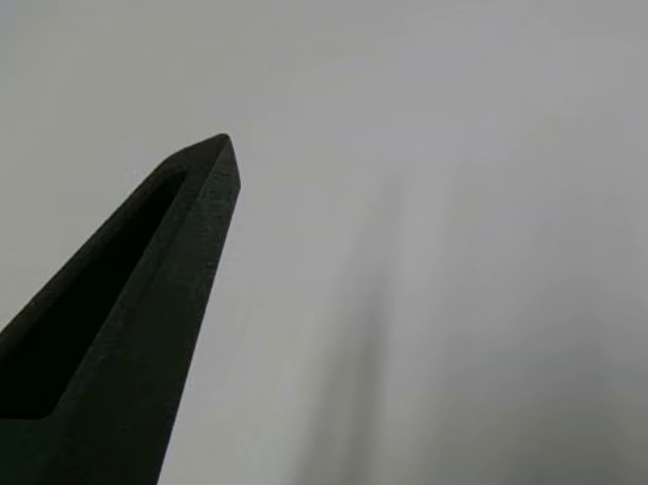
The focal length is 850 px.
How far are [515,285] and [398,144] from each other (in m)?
0.075

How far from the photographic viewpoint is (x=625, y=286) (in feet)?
0.780

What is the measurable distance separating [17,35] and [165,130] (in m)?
0.101

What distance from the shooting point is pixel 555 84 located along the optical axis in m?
0.309

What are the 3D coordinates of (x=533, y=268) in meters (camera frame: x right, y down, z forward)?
(0.063, 0.008, 0.248)

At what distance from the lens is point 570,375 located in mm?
222

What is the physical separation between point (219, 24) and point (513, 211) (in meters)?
0.167

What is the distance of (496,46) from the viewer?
0.331 m

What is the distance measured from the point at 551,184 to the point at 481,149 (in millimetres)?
30

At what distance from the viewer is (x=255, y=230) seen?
27.6cm

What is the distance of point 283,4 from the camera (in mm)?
371

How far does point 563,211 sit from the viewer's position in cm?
26.2

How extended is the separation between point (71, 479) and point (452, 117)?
23.7 centimetres

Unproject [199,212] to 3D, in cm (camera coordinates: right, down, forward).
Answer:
(-1.6, -0.4, 11.9)

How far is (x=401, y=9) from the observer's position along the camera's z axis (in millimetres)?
358

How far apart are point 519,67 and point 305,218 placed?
0.109 metres

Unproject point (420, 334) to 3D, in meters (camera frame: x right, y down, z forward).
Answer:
(0.028, 0.026, 0.238)

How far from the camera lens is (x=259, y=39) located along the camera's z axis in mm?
353
